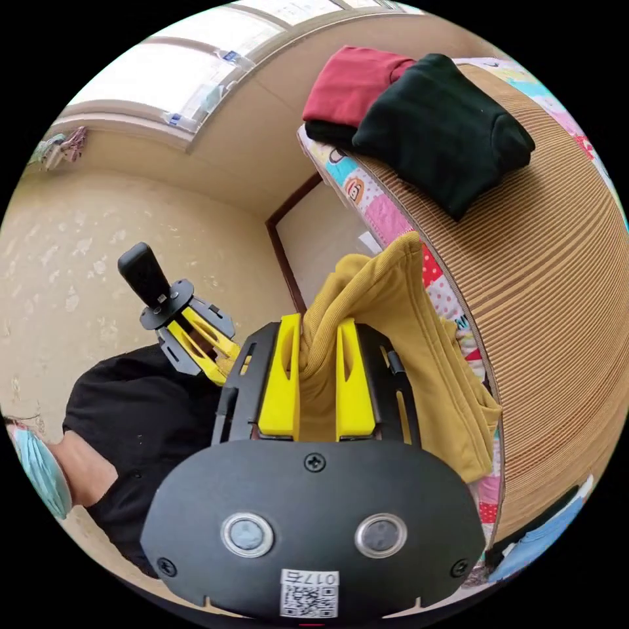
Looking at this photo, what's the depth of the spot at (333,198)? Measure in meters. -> ~1.209 m
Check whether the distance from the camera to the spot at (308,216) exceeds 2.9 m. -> no
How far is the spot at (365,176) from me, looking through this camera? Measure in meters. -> ~0.324 m
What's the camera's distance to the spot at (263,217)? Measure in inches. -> ~56.3 in
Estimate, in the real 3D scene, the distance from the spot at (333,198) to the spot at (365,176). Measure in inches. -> ~42.5 in
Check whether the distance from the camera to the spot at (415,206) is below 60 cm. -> yes
